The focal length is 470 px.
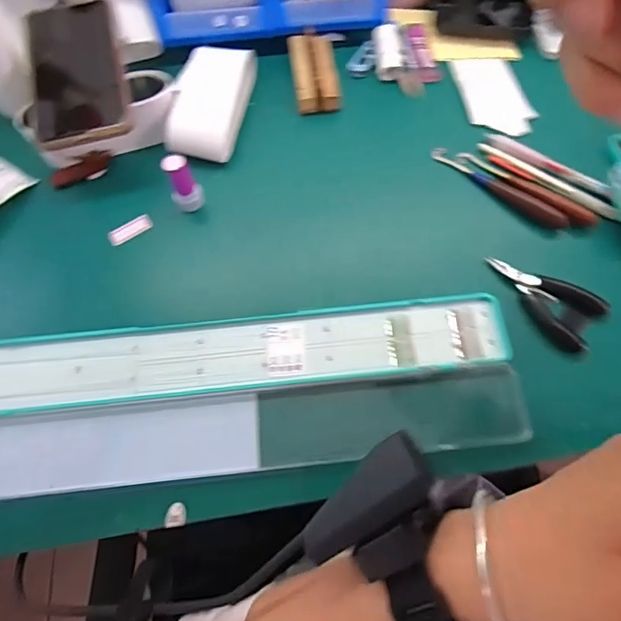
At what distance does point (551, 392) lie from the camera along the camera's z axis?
37.1cm

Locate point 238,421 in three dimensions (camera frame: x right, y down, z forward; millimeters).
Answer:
(-51, 76, 358)

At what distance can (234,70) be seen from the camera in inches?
16.98

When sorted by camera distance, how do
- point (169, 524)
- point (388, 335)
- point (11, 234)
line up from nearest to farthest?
point (169, 524)
point (388, 335)
point (11, 234)

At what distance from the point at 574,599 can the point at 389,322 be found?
0.214 metres

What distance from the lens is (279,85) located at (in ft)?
1.517

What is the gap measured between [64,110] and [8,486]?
1.562 ft

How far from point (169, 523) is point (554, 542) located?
0.794ft

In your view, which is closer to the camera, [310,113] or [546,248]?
[546,248]

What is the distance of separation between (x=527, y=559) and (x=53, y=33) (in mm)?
634

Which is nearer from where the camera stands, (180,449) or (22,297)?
(180,449)

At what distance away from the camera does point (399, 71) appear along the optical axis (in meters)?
0.462

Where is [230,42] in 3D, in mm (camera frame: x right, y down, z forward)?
(-81, -276, 448)

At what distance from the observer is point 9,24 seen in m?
0.407

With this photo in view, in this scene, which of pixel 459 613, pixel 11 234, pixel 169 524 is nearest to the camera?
pixel 459 613

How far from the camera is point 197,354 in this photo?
14.73 inches

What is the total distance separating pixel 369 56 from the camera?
47.1cm

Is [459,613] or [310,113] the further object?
[310,113]

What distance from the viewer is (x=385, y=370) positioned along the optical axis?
14.67 inches

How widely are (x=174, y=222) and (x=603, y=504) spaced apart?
39.2 cm

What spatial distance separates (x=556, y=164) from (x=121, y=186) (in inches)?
16.39

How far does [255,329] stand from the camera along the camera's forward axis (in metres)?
0.380

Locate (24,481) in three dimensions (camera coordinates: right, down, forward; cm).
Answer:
(-19.3, 11.1, 34.5)
